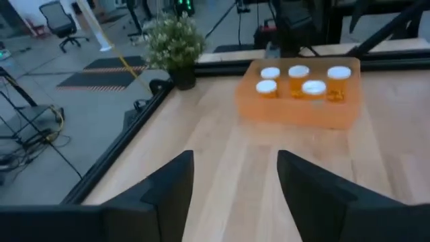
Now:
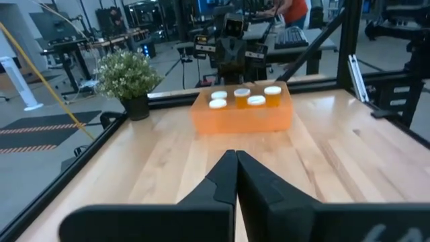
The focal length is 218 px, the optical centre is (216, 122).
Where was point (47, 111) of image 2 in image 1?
[117, 52]
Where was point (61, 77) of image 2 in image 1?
[127, 17]
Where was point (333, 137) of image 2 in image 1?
[410, 151]
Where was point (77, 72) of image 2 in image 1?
[140, 12]
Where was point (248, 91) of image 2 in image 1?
[306, 70]
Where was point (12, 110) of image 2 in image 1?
[91, 50]
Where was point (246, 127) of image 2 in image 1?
[296, 119]
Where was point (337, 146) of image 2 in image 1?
[412, 167]
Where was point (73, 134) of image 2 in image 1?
[138, 76]
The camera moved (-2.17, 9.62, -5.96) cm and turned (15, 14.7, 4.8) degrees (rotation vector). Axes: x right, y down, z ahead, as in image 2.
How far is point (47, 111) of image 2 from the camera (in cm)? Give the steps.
Match in image 1: (117, 52)
Lens distortion: small
Corrected for the turn = (117, 52) rotated by (-15, -14.7, -4.8) degrees = (42, 117)
Parallax in y = 117 - 111 = 6 px, too small to triangulate
Depth by eye ≈ 352.4 cm
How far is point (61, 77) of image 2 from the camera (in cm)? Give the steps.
Match in image 1: (127, 17)
Lens distortion: small
Corrected for the turn = (127, 17) rotated by (-15, -14.7, -4.8) degrees = (57, 81)
Parallax in x = 57 - 61 = -4 px, too small to triangulate
Depth by eye ≈ 461.5 cm
